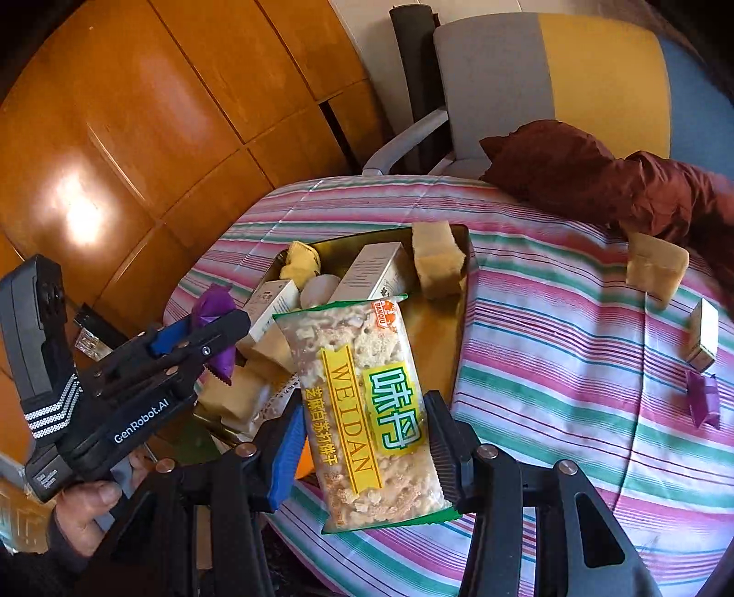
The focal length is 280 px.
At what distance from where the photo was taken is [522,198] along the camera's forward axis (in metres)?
0.32

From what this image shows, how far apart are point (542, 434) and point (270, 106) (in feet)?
3.81

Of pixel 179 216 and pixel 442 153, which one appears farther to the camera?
pixel 442 153

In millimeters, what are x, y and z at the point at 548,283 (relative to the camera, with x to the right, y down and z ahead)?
(193, -41, 252)

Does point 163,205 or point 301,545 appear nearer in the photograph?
point 301,545

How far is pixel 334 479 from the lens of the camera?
0.10m

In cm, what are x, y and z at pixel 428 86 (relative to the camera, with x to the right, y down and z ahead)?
(22.8, -86.3, 74.5)

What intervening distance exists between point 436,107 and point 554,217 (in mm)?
834

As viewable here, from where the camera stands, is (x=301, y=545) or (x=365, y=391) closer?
(x=365, y=391)

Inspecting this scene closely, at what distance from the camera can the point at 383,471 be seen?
9.9cm

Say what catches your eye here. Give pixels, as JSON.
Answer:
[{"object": "clear rice-cracker packet", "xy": [363, 368]}, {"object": "tan block", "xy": [656, 267]}, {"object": "small green-white box", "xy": [704, 335]}]

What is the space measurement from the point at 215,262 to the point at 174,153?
432 millimetres

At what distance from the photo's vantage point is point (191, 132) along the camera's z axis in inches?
24.12

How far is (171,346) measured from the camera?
166mm

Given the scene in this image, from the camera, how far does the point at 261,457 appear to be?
76 millimetres

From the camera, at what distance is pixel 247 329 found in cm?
16.6

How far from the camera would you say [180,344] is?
0.13m

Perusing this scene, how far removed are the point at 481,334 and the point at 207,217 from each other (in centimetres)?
89.2
